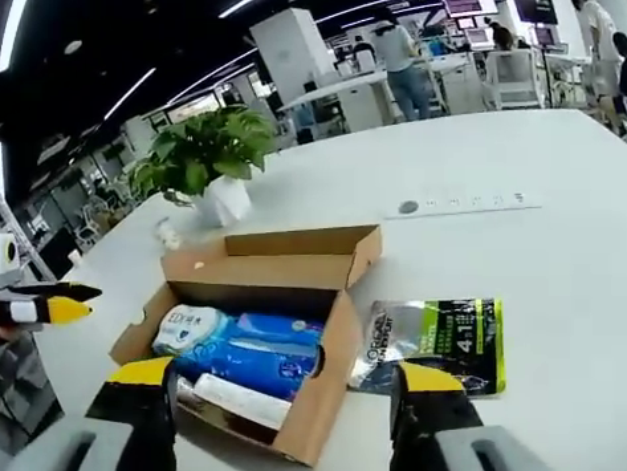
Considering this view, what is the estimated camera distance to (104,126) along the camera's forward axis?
4773 millimetres

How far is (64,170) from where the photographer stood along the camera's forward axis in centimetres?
417.0

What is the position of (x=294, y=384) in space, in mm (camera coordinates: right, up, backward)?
(-14, -131, -221)

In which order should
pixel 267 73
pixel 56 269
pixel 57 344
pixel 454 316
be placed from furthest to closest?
1. pixel 267 73
2. pixel 56 269
3. pixel 57 344
4. pixel 454 316

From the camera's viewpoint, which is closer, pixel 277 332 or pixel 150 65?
pixel 277 332

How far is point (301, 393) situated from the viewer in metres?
0.18

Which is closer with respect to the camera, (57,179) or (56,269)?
(56,269)

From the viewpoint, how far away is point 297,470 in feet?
0.63

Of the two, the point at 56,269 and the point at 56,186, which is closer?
the point at 56,269

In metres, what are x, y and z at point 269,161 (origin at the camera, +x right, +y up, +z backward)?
(-0.177, 0.307, -1.116)

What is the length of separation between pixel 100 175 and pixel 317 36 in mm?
5638

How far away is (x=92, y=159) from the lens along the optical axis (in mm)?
4698

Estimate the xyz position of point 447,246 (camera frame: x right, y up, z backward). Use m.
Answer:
(0.195, -0.015, -0.373)

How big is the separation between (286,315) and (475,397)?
21.7cm

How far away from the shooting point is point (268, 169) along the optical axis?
1019 millimetres

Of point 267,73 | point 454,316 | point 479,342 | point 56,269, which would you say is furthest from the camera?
point 267,73

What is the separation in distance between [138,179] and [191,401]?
0.54 metres

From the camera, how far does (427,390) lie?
3.18 inches

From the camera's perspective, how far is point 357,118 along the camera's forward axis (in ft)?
9.73

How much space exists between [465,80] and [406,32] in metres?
0.84

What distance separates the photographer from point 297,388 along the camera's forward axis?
21.9 centimetres

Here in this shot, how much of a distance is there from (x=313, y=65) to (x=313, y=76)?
21.2cm

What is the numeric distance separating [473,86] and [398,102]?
0.90 meters
